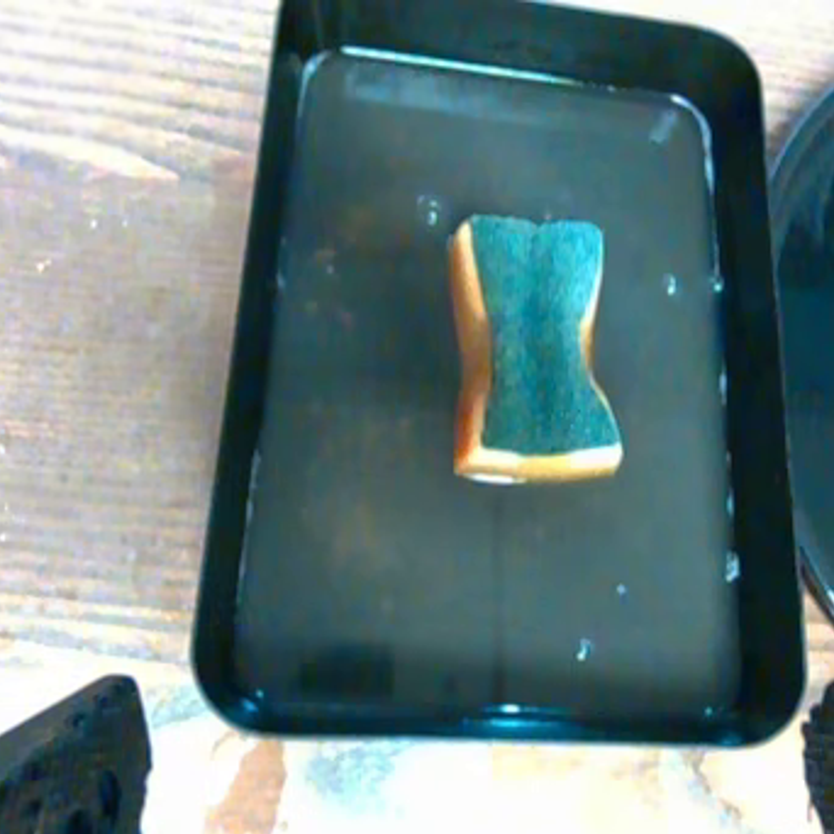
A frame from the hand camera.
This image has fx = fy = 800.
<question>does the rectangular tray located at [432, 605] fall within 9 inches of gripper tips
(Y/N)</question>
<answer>Y</answer>
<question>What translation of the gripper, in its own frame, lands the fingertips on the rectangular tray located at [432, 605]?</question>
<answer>left: 0.6 inches, down: 3.8 inches and forward: 5.8 inches</answer>
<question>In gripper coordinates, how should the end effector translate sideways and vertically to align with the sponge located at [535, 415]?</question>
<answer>right: 0.8 inches and down: 1.5 inches</answer>
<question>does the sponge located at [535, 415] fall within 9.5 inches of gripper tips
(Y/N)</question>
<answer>Y</answer>
